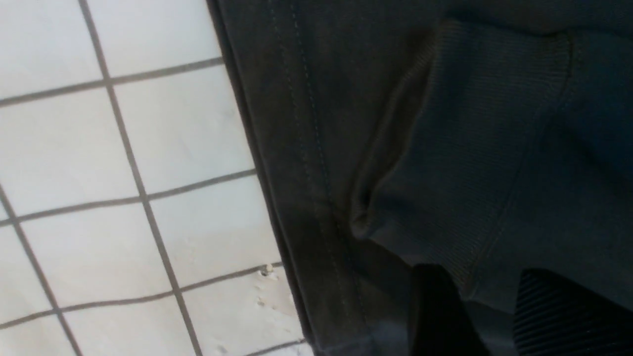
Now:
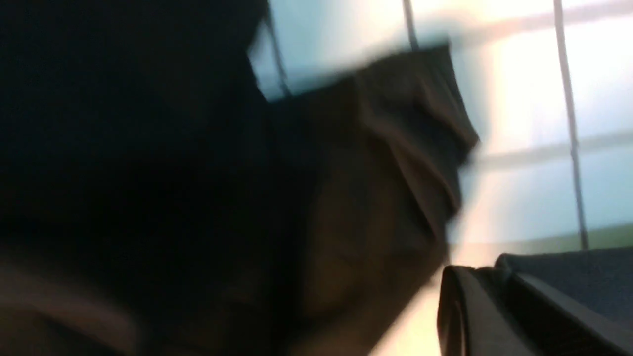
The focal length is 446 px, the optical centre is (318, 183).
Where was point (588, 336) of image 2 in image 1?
on the gripper
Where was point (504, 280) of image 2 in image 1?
on the gripper
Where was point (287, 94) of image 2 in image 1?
out of view
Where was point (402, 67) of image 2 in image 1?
out of view
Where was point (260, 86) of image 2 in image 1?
out of view
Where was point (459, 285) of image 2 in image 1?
on the gripper
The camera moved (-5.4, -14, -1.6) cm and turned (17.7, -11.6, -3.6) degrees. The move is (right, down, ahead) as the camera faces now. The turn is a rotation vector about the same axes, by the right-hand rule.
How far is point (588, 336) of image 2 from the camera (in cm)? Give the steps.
Match in image 1: it moves with the camera, so can't triangulate
Depth by eye ≈ 8.8 cm
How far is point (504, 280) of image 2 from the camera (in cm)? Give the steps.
Match in image 1: it moves with the camera, so can't triangulate
Depth by eye ≈ 10.6 cm
